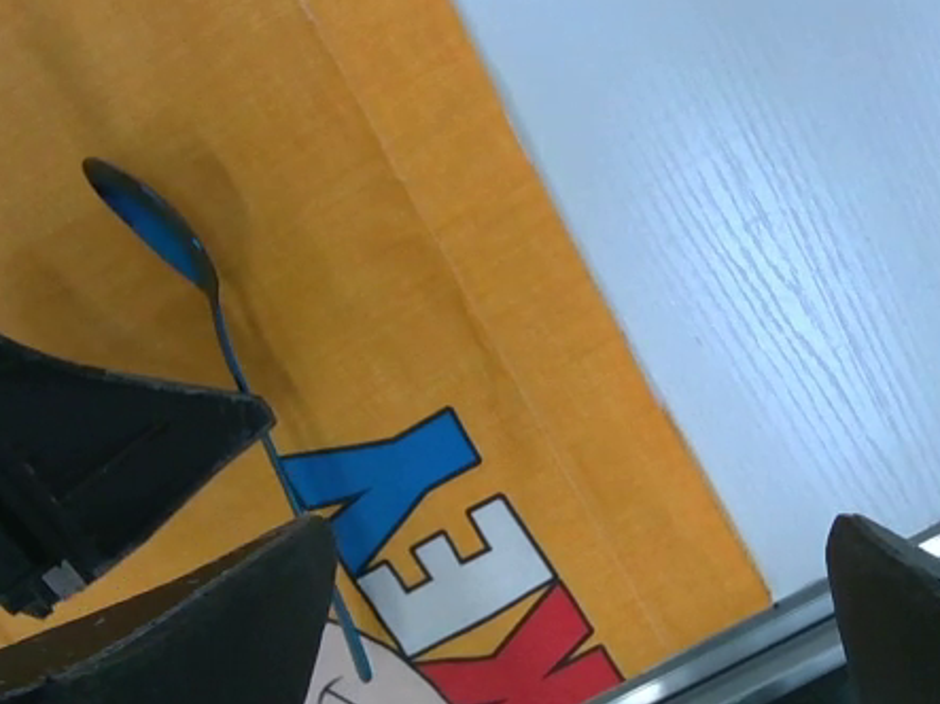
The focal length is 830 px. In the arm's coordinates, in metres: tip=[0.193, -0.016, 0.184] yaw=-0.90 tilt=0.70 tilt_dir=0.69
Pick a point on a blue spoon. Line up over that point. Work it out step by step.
Blue spoon: pixel (134, 200)
Going straight down, the gripper lands at: (590, 390)
Offset right in the image: about -0.165 m
Offset up in the image: about 0.069 m
Image right, in the arm's axes = (cos(yaw), sin(yaw)) = (cos(-0.90), sin(-0.90)) = (0.622, -0.783)
Image up, in the arm's axes = (-sin(yaw), cos(yaw)) = (0.783, 0.622)
Move = offset right * image right + offset up * image up = -0.165 * (0.622, -0.783) + 0.069 * (0.783, 0.622) = (-0.049, 0.172) m
Goal = tip + move = (0.193, -0.016) + (-0.049, 0.172) = (0.144, 0.156) m
Distance to move = sqrt((-0.049)^2 + 0.172^2) = 0.179 m
Already lined up (within 0.02 m)? 0.179 >= 0.02, so no
